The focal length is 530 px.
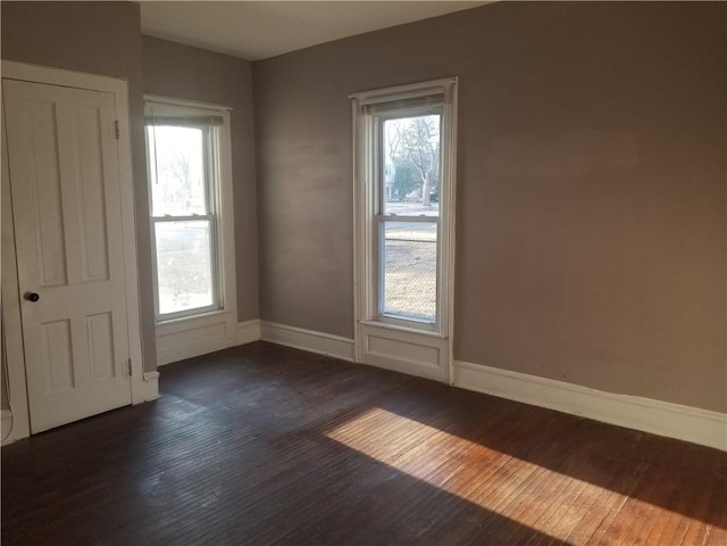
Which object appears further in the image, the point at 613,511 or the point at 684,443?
the point at 684,443

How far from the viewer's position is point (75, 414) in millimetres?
3402

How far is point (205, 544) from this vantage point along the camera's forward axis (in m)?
2.21

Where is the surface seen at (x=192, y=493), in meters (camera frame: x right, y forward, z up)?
(-0.84, 2.60, -1.08)

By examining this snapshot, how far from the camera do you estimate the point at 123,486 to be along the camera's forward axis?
266 centimetres

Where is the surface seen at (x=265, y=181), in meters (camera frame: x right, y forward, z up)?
(-0.96, 5.14, 0.89)

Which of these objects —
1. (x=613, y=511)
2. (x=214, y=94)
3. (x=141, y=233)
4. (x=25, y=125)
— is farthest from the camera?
(x=214, y=94)

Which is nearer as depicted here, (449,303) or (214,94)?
(449,303)

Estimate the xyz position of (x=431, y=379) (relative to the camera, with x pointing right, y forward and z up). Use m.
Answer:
(0.53, 4.14, -0.83)

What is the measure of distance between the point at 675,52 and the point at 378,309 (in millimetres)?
2757

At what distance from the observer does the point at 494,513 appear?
7.92 feet

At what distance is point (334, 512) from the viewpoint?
2.44 m

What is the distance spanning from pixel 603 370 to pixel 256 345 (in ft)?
10.4

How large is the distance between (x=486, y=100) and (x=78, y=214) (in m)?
2.78

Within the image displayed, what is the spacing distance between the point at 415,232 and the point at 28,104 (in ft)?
8.86

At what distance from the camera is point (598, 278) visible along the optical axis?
3318 millimetres

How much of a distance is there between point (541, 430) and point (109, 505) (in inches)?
95.1

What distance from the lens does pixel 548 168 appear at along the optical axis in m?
3.43

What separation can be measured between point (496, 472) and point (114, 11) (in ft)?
11.9

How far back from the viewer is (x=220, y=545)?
2199mm

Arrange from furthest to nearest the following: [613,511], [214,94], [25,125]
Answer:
[214,94]
[25,125]
[613,511]

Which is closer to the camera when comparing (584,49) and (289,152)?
(584,49)

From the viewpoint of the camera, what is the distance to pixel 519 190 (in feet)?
11.7
